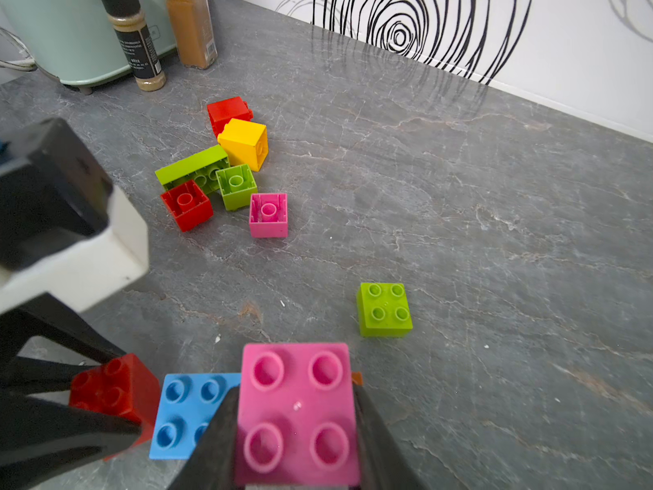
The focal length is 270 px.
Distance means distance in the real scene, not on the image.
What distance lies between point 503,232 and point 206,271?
0.879ft

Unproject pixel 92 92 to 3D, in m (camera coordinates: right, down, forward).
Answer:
(-0.312, -0.190, 0.328)

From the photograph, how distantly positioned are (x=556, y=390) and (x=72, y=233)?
0.28m

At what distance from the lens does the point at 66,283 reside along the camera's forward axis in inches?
2.91

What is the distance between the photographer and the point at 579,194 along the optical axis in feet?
1.02

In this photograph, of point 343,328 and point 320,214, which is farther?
point 320,214

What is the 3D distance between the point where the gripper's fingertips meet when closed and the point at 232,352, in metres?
0.11

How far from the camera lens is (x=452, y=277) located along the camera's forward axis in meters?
0.24

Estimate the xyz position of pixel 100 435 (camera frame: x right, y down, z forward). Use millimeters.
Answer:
(-103, 81, 113)

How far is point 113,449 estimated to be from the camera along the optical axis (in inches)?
4.95

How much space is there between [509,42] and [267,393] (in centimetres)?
48.7

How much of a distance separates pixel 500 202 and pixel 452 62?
248 millimetres

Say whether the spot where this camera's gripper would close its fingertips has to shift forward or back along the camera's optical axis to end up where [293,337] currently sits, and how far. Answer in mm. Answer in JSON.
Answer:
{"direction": "forward", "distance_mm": 104}

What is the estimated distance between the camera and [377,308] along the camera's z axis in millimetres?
193

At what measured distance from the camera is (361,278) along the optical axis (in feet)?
0.76

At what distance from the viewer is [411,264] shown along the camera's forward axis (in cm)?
24.3

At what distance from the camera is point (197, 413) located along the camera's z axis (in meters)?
0.12

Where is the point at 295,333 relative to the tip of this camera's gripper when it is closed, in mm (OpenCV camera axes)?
(-13, 10, 105)

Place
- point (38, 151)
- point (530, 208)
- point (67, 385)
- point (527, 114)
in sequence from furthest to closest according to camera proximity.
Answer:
point (527, 114) > point (530, 208) > point (67, 385) > point (38, 151)

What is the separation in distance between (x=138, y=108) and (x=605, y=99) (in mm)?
571

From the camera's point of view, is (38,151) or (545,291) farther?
(545,291)

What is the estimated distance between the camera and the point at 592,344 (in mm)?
224

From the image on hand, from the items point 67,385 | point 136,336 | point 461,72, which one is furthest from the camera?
point 461,72

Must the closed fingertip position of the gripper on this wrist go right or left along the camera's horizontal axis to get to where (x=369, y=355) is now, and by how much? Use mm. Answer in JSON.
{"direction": "right", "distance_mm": 40}

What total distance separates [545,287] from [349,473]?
0.25m

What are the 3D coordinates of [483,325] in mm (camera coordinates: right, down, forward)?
(116, 56, 222)
